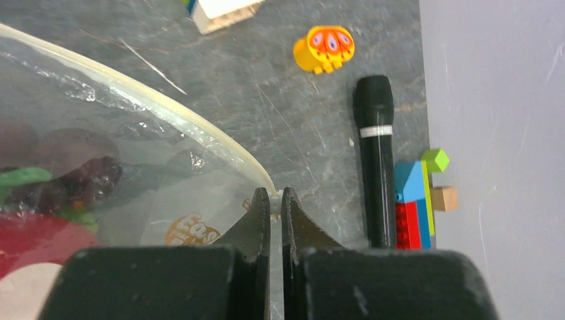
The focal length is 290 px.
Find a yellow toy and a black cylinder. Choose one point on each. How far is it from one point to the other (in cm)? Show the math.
Yellow toy: at (324, 49), depth ≈ 30.7 cm
Black cylinder: at (373, 103), depth ≈ 32.9 cm
Difference across the image ≈ 8.0 cm
Depth difference = 32.9 - 30.7 = 2.2 cm
Total distance = √(difference across the image² + depth difference²) = √(8.0² + 2.2²) = 8.3 cm
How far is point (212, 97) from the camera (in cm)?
28.2
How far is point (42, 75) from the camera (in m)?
0.135
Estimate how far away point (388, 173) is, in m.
0.334
